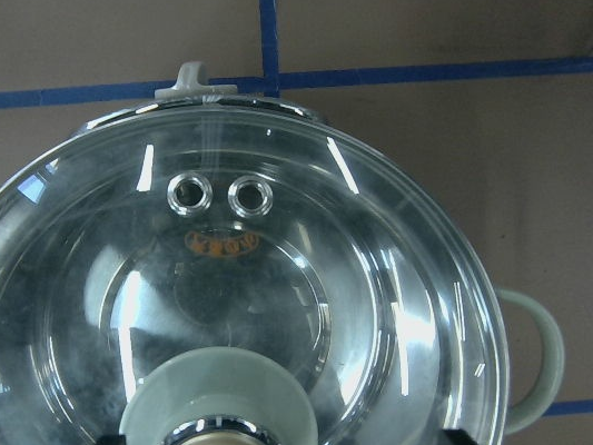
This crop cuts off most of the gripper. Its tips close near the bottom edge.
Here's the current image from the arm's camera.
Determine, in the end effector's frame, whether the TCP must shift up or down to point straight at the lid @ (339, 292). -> Up.
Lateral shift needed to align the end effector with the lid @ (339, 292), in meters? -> 0.034 m right.
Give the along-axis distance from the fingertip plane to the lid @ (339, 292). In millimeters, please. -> Around 82 mm.
